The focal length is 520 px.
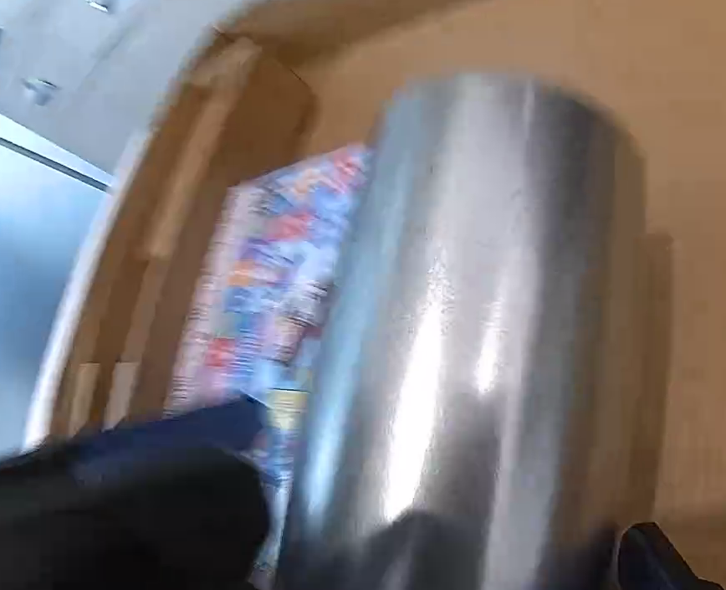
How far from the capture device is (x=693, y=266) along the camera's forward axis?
0.149 metres

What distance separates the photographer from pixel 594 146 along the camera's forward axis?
11.0 cm

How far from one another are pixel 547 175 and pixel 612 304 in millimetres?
31

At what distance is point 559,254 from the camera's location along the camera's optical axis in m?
0.100

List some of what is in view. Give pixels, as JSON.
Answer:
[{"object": "can", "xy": [469, 407]}]

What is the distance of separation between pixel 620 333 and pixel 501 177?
0.140 ft

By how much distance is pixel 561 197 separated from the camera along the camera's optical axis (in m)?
0.104

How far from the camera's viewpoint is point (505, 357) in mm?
95

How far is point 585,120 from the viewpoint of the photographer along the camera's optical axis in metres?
0.111

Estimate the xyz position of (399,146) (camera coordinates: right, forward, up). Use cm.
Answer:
(0.8, 12.1, 3.6)

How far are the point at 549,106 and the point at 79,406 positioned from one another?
12.35 inches

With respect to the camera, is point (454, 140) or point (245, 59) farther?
point (245, 59)

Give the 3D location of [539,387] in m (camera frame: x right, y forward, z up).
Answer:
(0.034, 0.093, -0.017)

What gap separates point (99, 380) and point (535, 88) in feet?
0.977

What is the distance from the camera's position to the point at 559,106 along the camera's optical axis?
110 mm

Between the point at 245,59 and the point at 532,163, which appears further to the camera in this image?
the point at 245,59

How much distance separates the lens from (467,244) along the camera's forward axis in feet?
0.338
